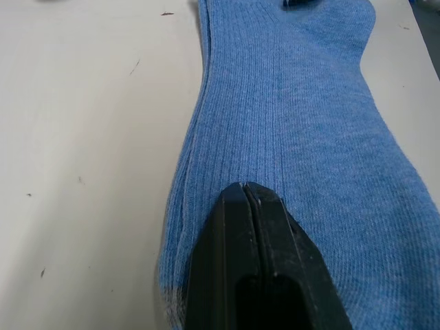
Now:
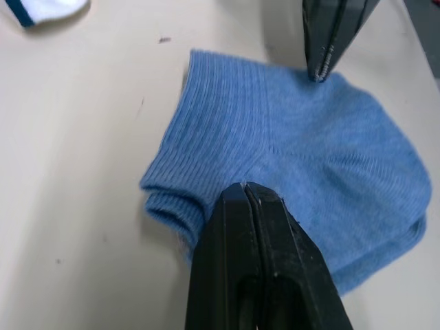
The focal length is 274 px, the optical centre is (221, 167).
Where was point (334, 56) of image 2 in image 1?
moved
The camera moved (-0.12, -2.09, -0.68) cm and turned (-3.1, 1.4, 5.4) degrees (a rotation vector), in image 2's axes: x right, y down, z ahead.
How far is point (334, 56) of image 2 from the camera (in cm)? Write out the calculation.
In image 1: it moved, so can't triangulate
Estimated depth ≈ 12.5 cm
